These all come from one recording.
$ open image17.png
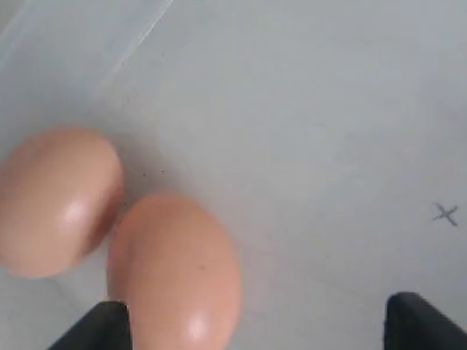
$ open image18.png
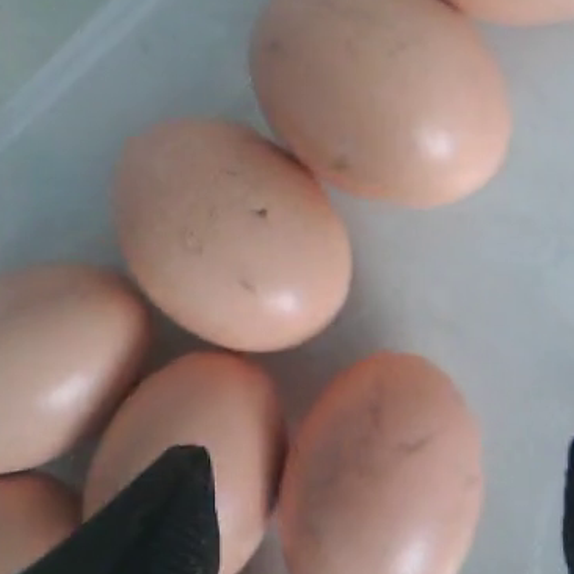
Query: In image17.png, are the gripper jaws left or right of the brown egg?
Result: right
